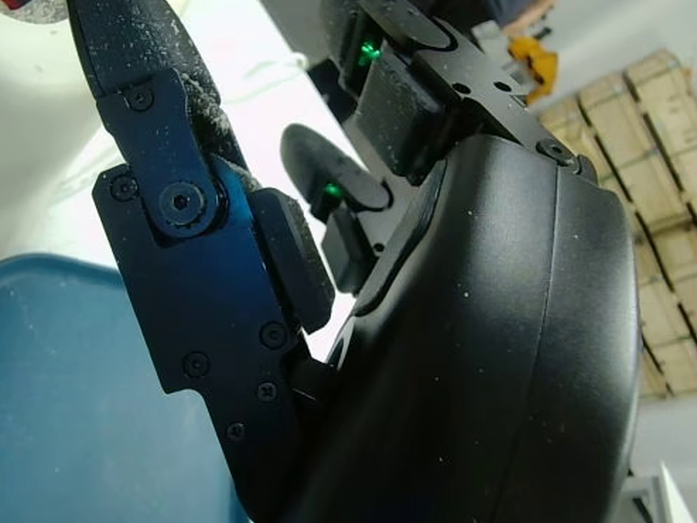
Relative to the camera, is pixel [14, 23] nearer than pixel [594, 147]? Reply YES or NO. YES.
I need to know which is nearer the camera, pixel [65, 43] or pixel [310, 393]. Pixel [310, 393].
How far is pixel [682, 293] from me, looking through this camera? 292.2 centimetres.
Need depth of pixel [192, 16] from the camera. 39.7 centimetres.
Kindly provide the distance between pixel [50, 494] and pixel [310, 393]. 20.6 centimetres.
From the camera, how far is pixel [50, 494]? 20.1 centimetres.
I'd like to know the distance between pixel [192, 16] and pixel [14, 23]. 36.2 centimetres.
